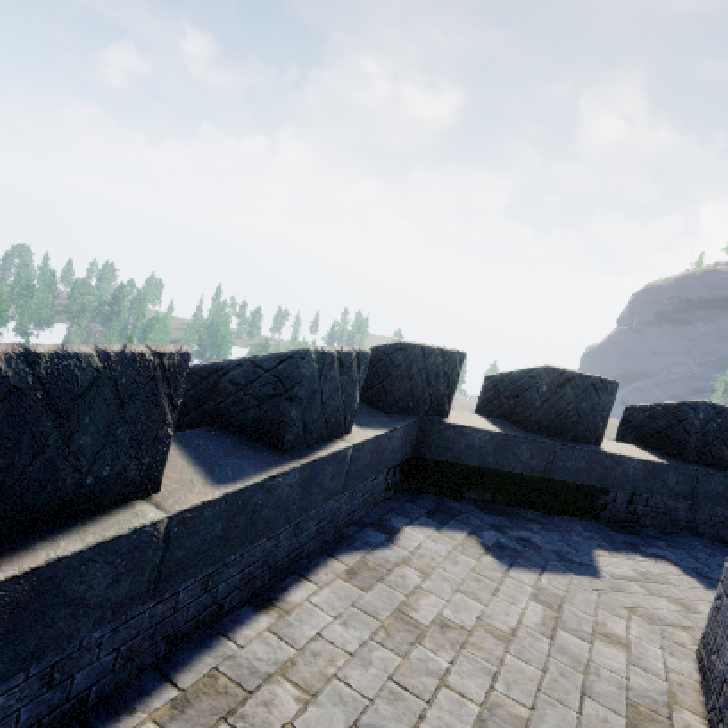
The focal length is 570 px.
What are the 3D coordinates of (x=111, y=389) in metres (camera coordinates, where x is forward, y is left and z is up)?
(2.81, 1.32, -0.14)

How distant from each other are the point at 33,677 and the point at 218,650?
1441mm

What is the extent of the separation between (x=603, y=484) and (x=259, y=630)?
6614mm

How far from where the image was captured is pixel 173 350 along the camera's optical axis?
319 centimetres

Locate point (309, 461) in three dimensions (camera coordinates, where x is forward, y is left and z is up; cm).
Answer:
(486, 49, -81)

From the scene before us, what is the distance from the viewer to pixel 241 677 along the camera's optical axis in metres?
3.71

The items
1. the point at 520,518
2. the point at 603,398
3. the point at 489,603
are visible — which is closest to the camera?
the point at 489,603

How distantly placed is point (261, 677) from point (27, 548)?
1921 mm

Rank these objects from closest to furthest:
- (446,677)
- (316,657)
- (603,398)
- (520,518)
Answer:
(316,657), (446,677), (520,518), (603,398)

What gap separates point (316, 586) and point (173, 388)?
262 cm

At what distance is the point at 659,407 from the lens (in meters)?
10.8

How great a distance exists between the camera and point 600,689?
4.91 m

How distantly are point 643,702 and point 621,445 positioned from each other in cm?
579

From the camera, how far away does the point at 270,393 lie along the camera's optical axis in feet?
16.0

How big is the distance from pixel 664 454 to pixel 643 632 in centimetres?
507

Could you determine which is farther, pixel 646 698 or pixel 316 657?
pixel 646 698

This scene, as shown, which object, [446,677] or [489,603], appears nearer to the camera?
[446,677]

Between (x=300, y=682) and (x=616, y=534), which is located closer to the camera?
(x=300, y=682)

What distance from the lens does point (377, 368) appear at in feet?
25.2

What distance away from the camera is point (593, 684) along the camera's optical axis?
4959mm

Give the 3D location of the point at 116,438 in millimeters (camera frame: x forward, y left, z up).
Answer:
(2955, 1342, -403)

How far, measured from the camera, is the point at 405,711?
392 centimetres

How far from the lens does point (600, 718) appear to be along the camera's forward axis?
15.0ft
